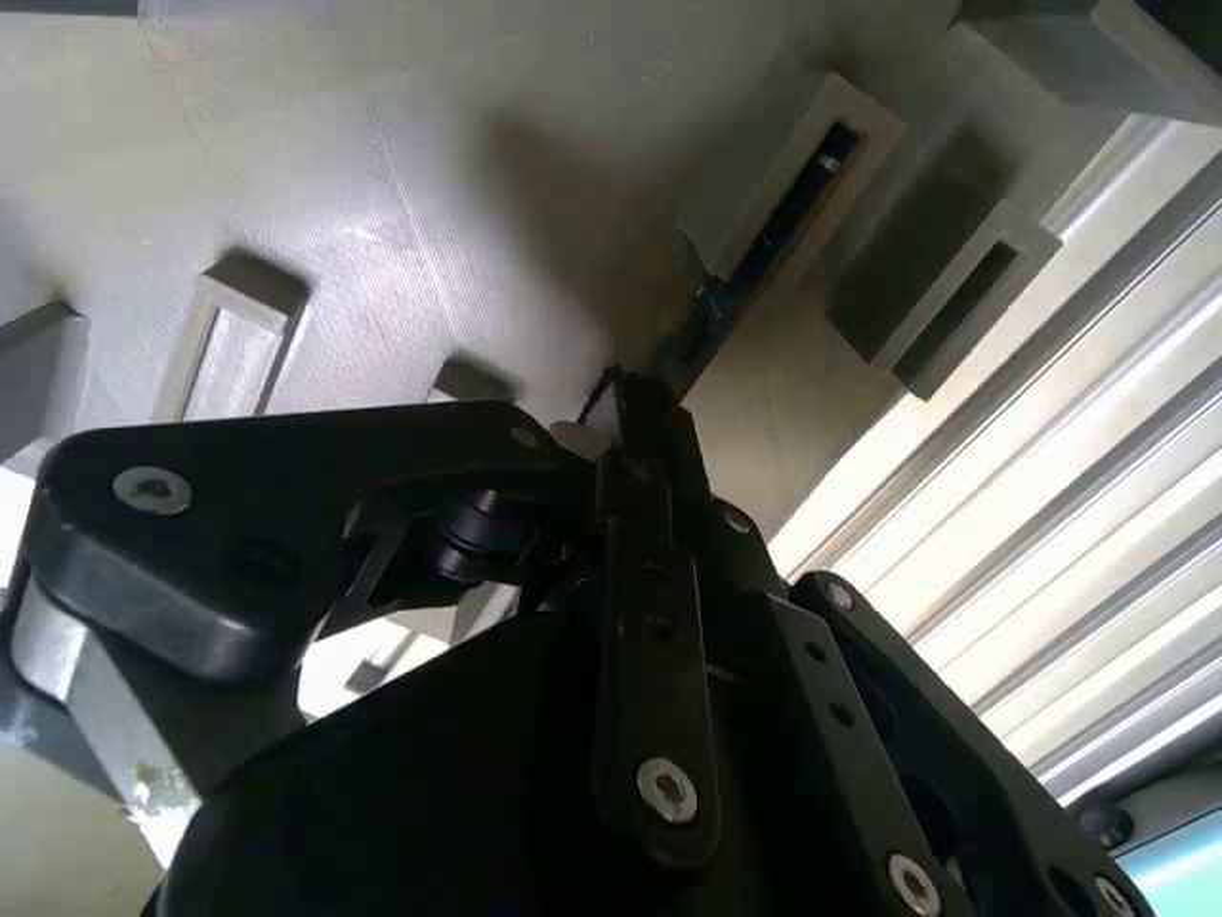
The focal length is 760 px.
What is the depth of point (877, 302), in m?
0.152
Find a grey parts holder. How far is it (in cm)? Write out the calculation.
Location: (957, 253)
Endpoints: (865, 360), (1001, 199)
Size in the image = √((1001 - 865)² + (360 - 199)²) = 211 px
Real size ≈ 3.5 cm
Depth = focal length × real size / size in the image = 760 × 3.5 / 211 = 12.6 cm
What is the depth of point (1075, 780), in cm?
24.6
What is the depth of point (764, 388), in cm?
16.3
